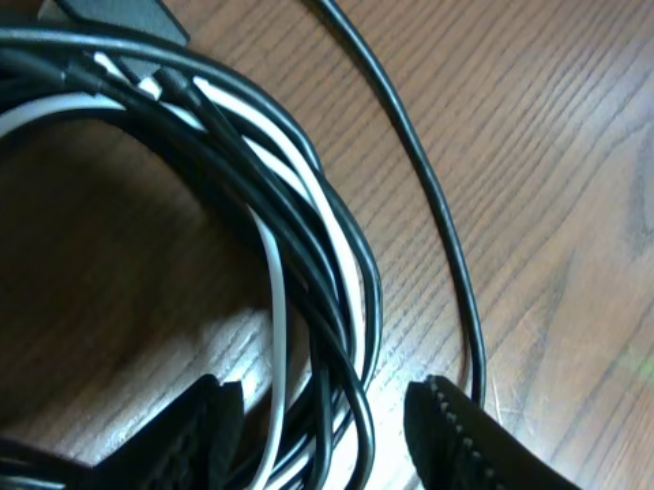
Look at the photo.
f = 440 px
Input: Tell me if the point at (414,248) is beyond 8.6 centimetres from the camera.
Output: Yes
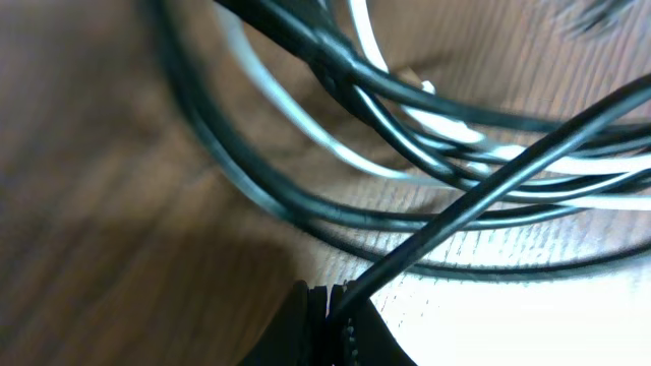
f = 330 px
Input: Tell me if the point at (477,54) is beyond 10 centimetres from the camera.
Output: Yes
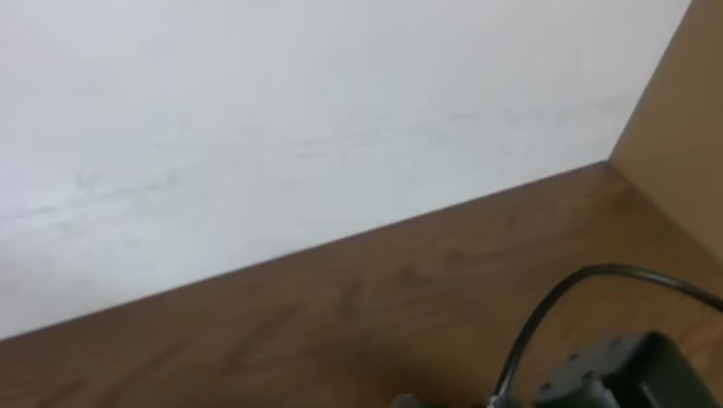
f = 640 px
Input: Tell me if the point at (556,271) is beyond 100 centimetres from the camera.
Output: No
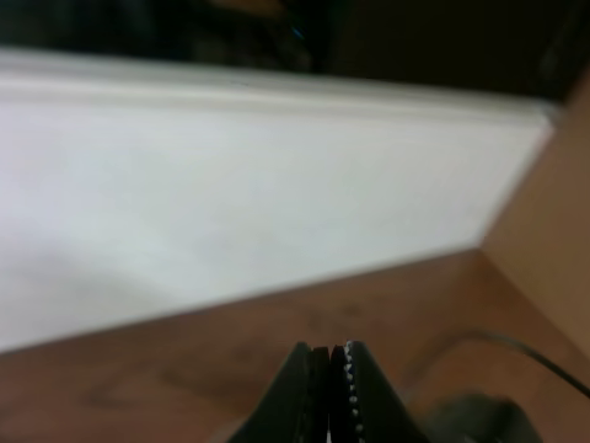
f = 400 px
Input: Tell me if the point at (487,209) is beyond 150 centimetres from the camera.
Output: No
